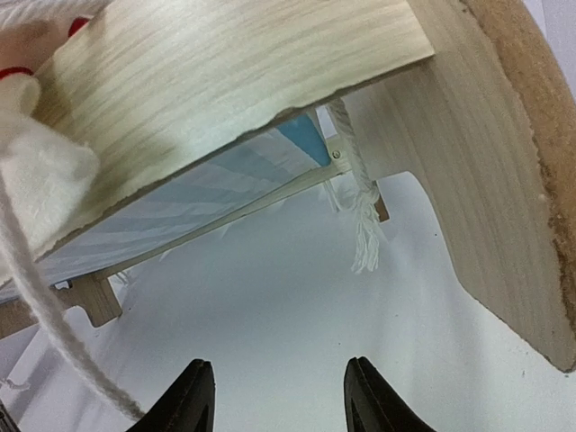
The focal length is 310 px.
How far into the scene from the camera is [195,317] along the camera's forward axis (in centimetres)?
43.5

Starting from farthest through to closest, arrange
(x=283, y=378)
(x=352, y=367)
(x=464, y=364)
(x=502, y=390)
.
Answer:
1. (x=283, y=378)
2. (x=464, y=364)
3. (x=502, y=390)
4. (x=352, y=367)

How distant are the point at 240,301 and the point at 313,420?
21.0 cm

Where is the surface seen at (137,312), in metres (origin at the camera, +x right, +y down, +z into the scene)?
(-0.259, 0.172, 0.497)

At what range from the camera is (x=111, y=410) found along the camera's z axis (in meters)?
0.33

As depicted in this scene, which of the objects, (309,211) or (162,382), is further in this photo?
(309,211)

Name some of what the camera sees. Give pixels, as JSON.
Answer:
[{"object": "striped mattress", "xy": [181, 211]}, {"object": "knotted white cord", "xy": [362, 202]}, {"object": "rail", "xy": [226, 90]}, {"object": "headboard", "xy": [477, 189]}]

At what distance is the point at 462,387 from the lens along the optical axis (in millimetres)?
218

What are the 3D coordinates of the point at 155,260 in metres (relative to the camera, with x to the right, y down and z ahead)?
(-0.270, 0.093, 0.619)

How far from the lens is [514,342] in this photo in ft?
0.73

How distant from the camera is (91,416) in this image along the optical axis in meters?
0.33

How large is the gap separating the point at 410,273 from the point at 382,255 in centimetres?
5.2

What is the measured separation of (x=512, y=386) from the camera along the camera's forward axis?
0.19 meters

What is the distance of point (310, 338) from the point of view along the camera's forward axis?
334mm

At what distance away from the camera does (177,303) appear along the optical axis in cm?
47.6

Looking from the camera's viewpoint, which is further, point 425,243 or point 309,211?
point 309,211

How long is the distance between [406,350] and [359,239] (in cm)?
18.5
